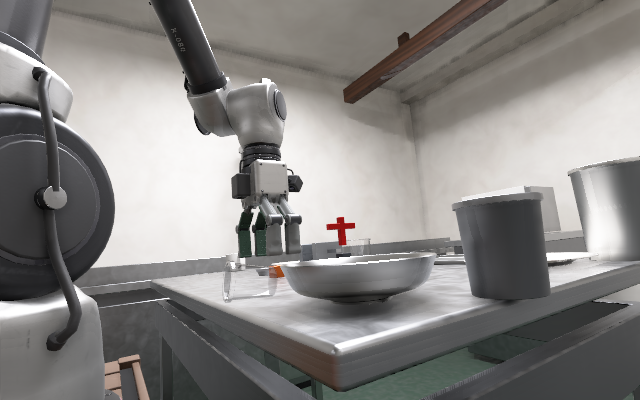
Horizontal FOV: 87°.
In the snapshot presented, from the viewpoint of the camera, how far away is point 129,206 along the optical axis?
109.11 inches

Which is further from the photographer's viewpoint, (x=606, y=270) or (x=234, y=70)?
(x=234, y=70)

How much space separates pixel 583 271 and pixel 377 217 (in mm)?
3548

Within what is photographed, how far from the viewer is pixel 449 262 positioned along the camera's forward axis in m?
1.003

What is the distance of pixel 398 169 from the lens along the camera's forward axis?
176.74 inches

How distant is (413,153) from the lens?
15.410 feet

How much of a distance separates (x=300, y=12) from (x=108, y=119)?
1881 millimetres

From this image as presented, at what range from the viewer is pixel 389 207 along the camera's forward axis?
14.077ft

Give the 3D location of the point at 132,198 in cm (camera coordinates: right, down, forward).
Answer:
(-155.7, -1.2, 279.2)

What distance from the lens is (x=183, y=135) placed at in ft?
10.148

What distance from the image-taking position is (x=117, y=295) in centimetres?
194.4

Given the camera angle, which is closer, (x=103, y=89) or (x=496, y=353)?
(x=496, y=353)

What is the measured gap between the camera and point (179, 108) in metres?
3.114

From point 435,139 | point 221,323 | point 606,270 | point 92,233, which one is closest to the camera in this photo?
point 92,233

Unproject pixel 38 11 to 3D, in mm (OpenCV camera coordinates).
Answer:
(-217, -145, 259)

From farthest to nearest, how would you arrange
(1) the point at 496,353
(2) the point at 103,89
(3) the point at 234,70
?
(3) the point at 234,70 > (2) the point at 103,89 > (1) the point at 496,353

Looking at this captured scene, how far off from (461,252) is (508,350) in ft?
2.566

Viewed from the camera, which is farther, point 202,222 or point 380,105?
point 380,105

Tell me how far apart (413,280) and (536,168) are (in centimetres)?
360.9

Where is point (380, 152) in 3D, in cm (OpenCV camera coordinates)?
(78.6, -61.7, 436.7)

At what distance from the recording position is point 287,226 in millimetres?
487

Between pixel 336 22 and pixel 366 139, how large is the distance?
1498 millimetres

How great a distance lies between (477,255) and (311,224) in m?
3.227
